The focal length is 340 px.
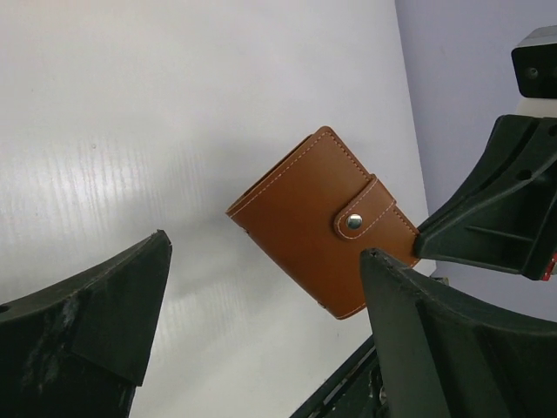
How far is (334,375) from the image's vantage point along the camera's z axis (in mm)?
387

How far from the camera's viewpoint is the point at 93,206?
204 mm

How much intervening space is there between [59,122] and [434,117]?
2.379 feet

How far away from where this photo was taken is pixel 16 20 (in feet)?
0.605

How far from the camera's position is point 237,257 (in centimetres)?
29.0

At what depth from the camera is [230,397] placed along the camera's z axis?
0.268m

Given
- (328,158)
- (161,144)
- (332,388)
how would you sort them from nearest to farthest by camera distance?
(328,158) → (161,144) → (332,388)

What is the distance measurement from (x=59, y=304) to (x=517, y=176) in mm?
239

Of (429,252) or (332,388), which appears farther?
(332,388)

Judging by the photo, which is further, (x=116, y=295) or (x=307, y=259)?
(x=307, y=259)

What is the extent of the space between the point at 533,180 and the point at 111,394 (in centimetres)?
24.9

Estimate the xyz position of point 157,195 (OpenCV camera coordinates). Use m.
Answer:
(-0.087, -0.012, 0.238)

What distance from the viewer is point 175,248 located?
0.245m

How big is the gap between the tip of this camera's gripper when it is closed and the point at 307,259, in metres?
0.054

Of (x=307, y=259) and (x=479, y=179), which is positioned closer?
(x=307, y=259)

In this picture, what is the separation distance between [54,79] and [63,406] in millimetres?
188

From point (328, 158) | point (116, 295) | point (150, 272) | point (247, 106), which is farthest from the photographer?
point (247, 106)

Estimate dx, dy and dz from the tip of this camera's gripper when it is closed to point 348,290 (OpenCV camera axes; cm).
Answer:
(4.7, 2.8, 5.7)

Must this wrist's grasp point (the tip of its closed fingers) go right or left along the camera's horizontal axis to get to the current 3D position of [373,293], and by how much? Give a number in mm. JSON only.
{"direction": "right", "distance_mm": 43}

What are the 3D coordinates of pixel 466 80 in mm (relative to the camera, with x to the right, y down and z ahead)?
(379, -270, 686)

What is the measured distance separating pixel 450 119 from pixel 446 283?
0.355m

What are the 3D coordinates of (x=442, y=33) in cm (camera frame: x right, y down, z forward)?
(33.6, -37.3, 69.9)

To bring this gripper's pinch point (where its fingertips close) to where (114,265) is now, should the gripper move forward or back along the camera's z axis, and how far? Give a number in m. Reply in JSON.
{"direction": "back", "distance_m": 0.037}

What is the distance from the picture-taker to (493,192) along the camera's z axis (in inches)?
8.14

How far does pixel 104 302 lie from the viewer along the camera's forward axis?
0.309 ft

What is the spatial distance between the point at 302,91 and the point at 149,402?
1.107 feet

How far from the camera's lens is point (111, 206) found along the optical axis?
0.700 feet
